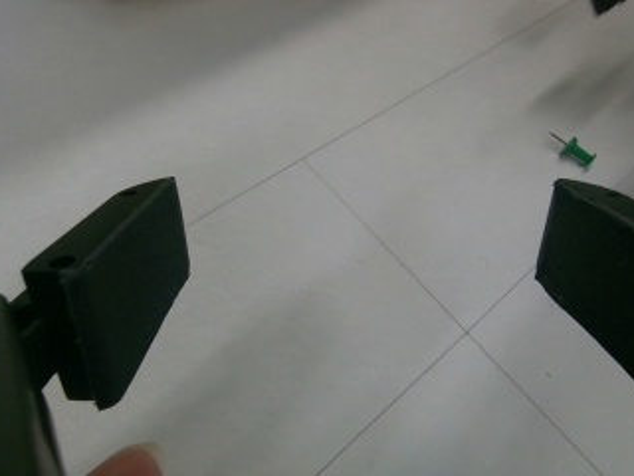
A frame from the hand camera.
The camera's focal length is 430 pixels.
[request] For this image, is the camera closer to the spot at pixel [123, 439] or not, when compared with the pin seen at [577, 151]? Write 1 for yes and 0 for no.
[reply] 1
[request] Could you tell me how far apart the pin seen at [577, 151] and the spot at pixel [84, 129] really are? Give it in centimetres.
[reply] 21.0 cm or so.
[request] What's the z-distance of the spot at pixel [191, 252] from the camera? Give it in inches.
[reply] Roughly 6.0 in from the viewpoint.
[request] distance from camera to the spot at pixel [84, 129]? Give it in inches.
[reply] I'd estimate 6.9 in.
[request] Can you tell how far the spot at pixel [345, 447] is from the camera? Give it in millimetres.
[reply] Somewhere near 127 mm.
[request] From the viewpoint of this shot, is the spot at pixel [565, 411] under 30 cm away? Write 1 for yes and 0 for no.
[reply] 1
